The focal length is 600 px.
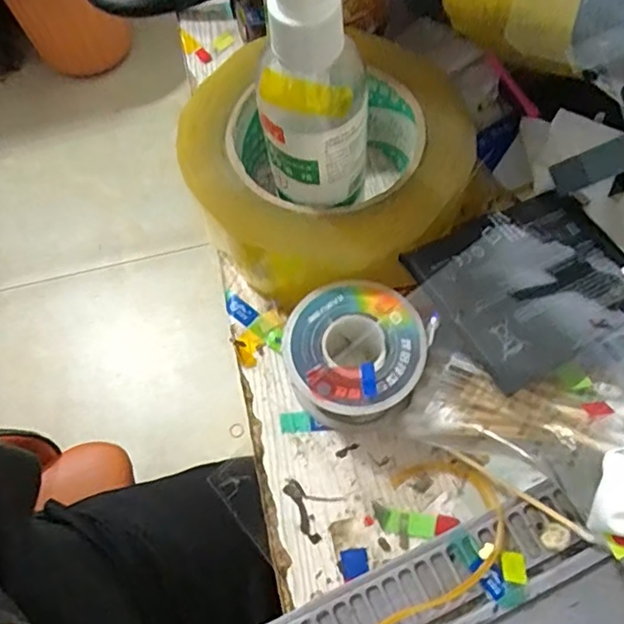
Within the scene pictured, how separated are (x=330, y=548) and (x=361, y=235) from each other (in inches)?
4.74

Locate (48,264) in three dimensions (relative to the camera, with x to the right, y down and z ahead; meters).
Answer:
(-0.514, -0.092, 1.161)

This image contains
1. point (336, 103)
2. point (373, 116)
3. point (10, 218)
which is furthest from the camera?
point (10, 218)

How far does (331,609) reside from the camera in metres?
0.214

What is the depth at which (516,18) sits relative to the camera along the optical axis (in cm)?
18.8

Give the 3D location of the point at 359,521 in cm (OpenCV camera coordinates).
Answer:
(1.9, 8.1, 23.0)

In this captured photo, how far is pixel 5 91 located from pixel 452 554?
1.568 m

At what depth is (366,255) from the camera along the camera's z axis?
232mm

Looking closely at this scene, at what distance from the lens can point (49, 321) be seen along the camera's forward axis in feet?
3.602

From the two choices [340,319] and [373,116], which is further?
[373,116]

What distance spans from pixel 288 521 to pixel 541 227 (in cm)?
15.6

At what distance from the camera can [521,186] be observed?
0.885 feet

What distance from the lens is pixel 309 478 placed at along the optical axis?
9.36 inches

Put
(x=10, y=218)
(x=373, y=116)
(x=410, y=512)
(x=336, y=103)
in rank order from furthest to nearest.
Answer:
(x=10, y=218) → (x=373, y=116) → (x=410, y=512) → (x=336, y=103)

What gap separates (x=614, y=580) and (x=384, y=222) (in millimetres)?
154

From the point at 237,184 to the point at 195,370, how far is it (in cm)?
88.1

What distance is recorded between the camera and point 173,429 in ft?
3.415

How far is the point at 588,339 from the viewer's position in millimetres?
219

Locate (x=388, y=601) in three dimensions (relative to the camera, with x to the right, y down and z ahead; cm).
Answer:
(2.7, 10.4, 21.4)

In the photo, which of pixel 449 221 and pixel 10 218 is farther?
pixel 10 218

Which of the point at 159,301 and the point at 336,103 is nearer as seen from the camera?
the point at 336,103

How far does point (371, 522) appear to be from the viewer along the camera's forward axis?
23.0cm

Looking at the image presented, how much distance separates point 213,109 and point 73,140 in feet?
3.968
